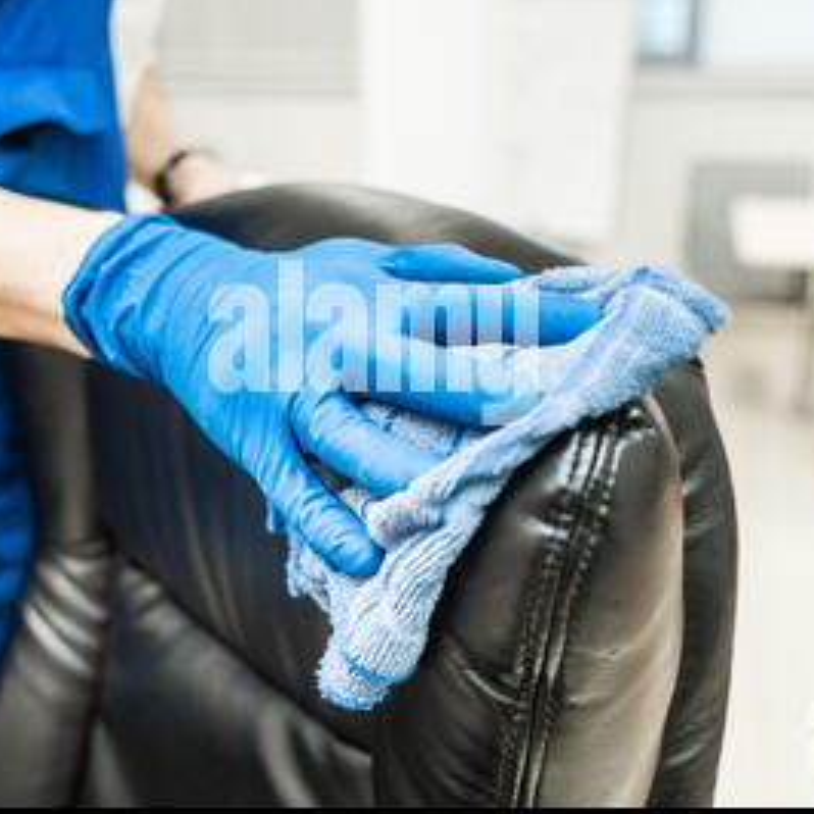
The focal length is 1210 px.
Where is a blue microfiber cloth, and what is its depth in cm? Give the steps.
Location: (488, 466)
Edge pixels: (319, 687), (668, 273)
Size in the image = sqrt((668 - 319)^2 + (687 - 273)^2) = 541 px
Physical size ≈ 21.8 cm
Depth = focal length * physical size / size in the image = 1210 * 21.8 / 541 = 48.8 cm
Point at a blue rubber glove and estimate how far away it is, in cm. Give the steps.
Location: (310, 350)
Edge pixels: (65, 307), (537, 393)
Size in the image = sqrt((537 - 65)^2 + (393 - 307)^2) = 480 px
Physical size ≈ 22.1 cm
Depth = focal length * physical size / size in the image = 1210 * 22.1 / 480 = 55.7 cm
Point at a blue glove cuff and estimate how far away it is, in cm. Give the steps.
Location: (108, 286)
Edge pixels: (93, 356), (133, 215)
Size in the image = sqrt((133 - 93)^2 + (356 - 215)^2) = 147 px
Physical size ≈ 7.5 cm
Depth = focal length * physical size / size in the image = 1210 * 7.5 / 147 = 61.7 cm
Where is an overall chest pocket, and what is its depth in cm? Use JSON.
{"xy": [29, 130], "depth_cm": 80.2}
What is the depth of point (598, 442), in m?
0.481
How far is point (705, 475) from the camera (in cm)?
54.9
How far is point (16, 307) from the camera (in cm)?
65.1
